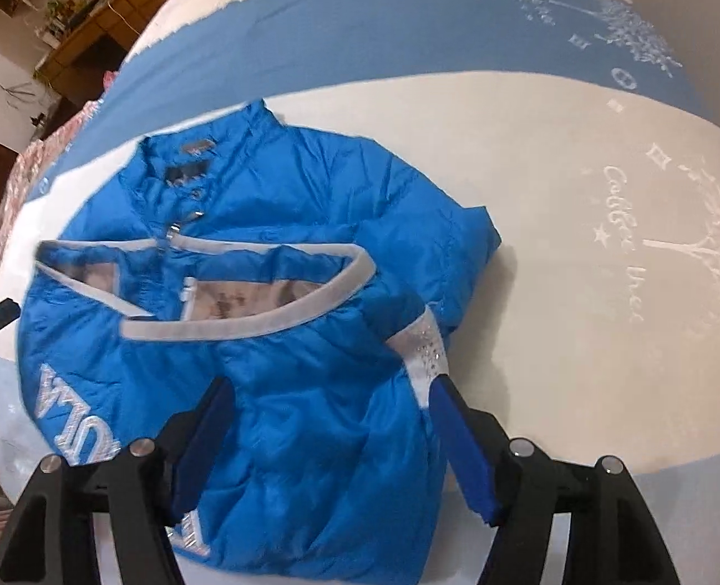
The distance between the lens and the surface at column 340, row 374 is 6.5 inches.
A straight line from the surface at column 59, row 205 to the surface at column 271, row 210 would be 17.5 inches long.
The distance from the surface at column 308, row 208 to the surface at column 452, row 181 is 4.2 inches.
